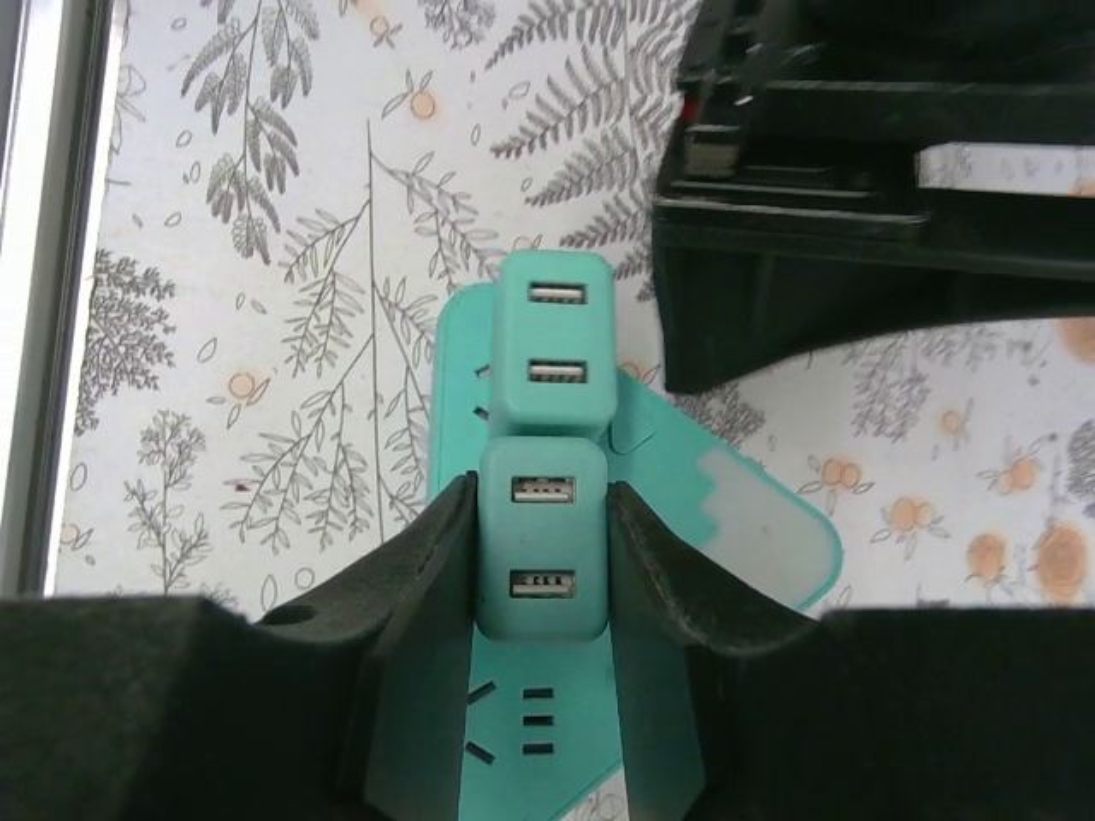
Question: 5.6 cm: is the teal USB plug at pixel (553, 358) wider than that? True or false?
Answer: false

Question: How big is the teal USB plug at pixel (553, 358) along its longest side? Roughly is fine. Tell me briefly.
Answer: Maybe 4 cm.

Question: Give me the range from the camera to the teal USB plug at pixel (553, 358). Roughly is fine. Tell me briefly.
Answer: Roughly 14 cm.

